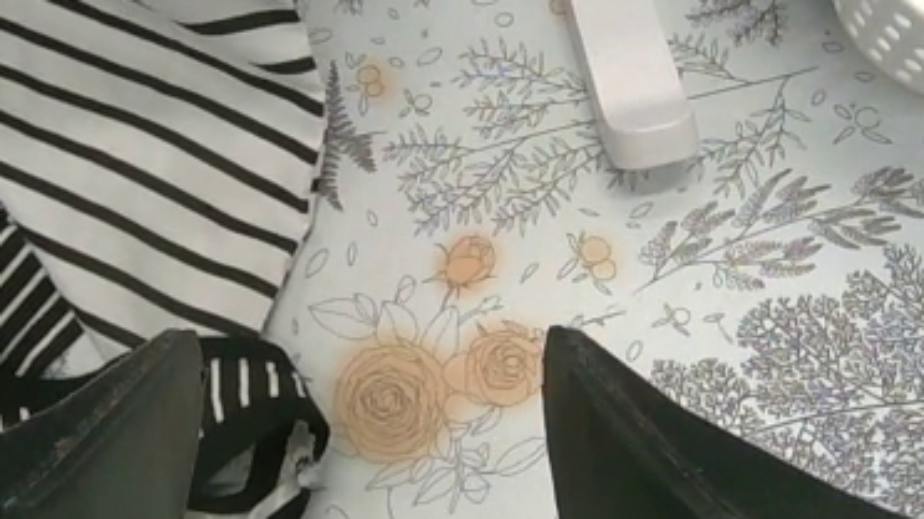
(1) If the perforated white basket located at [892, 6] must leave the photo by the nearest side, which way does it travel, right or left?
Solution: Right
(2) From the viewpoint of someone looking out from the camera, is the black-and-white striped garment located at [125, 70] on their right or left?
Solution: Left
